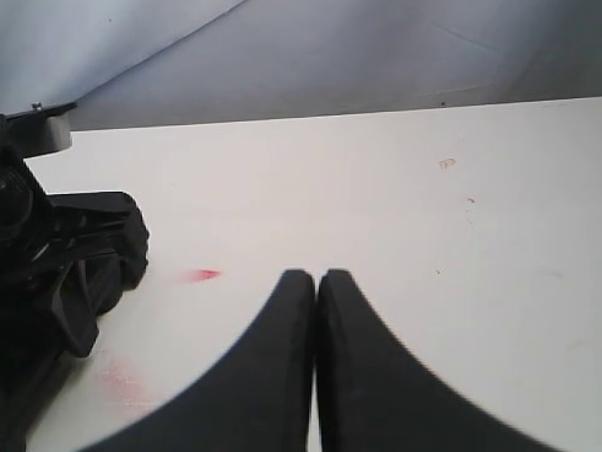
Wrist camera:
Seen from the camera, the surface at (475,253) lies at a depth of 0.453m.
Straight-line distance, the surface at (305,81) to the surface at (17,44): 0.464m.
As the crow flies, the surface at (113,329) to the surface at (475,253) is 0.266m.
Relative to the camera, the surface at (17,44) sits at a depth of 0.959m.
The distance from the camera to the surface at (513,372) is 0.359m.
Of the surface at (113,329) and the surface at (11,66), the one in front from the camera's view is the surface at (113,329).
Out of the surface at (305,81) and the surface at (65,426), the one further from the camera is the surface at (305,81).
